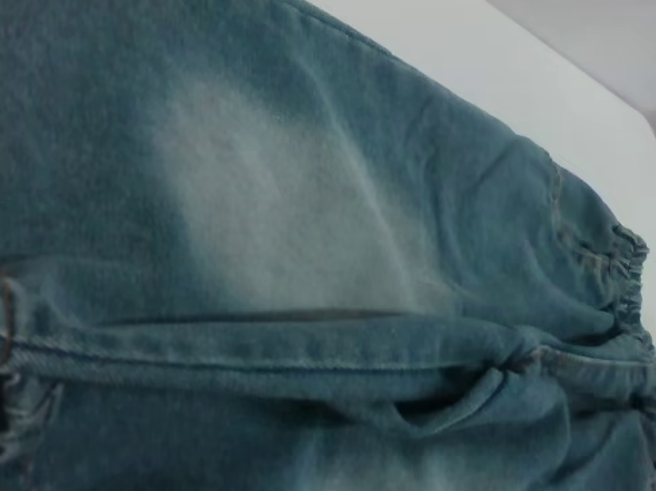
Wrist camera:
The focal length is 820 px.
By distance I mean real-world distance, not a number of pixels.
I want to know how far the point at (390,8) is from the point at (149,413). No need to be exact. Don't use digits.
Answer: Twenty-nine centimetres.
How much is the distance from the point at (617,259) to the point at (369,42)? No need to be exact. Don't use digits.
Answer: Twenty-six centimetres.
Need depth of the point at (369,42) from the camera. No need to be exact. Don't use digits.
Answer: Thirty-seven centimetres.
So how far away from us is the point at (390,8) in this picture? No need to be exact. Don't use digits.
Answer: Forty-four centimetres.
quick q: the point at (128,6) under 60 centimetres from the cam?
Answer: Yep.
Could you estimate how far the point at (112,420) is from the camera? No need to be exact. Don't use digits.
Answer: Twenty-one centimetres.
Tell me which of the point at (617,259) and the point at (566,432) is more distant from the lens.
Answer: The point at (617,259).
In this photo, does the point at (149,413) lie less than 10 centimetres from the point the shot was taken from?
Answer: Nope.
